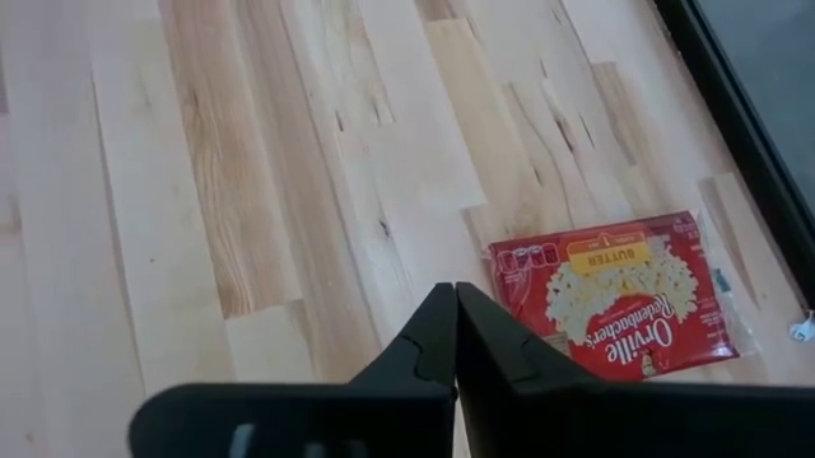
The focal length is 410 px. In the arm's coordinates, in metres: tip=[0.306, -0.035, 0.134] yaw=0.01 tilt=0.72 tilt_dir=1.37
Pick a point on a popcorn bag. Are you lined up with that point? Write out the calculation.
Popcorn bag: at (613, 286)
Going straight down, the gripper lands at: (388, 343)
Offset right in the image: about 0.147 m
Offset up in the image: about 0.038 m
Image right, in the arm's axes = (cos(yaw), sin(yaw)) = (cos(0.01), sin(0.01)) = (1.000, 0.010)
Image up, in the arm's axes = (-sin(yaw), cos(yaw)) = (-0.010, 1.000)
Move = offset right * image right + offset up * image up = 0.147 * (1.000, 0.010) + 0.038 * (-0.010, 1.000) = (0.147, 0.039) m
Goal = tip + move = (0.306, -0.035) + (0.147, 0.039) = (0.453, 0.004) m
Length of the move = sqrt(0.147^2 + 0.039^2) = 0.152 m
Lined up (within 0.02 m)? 0.152 >= 0.02, so no
